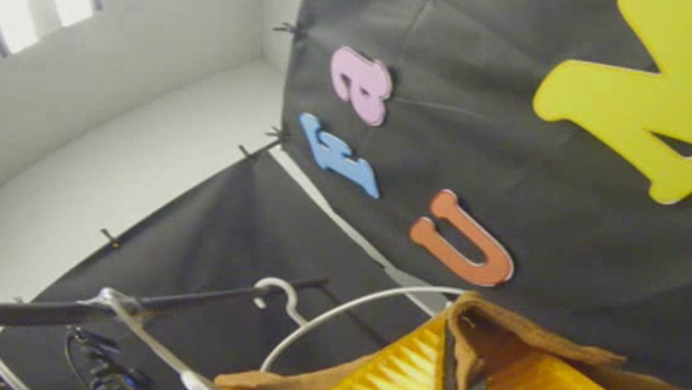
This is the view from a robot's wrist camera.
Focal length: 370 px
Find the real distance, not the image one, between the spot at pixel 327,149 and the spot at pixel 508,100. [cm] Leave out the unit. 50.1
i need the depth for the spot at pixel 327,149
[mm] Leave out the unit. 911
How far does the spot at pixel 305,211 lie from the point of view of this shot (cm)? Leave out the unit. 101.7
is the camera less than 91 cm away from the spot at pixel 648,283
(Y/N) Y.
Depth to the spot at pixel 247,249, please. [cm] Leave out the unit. 126.9
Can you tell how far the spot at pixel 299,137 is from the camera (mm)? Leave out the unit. 989
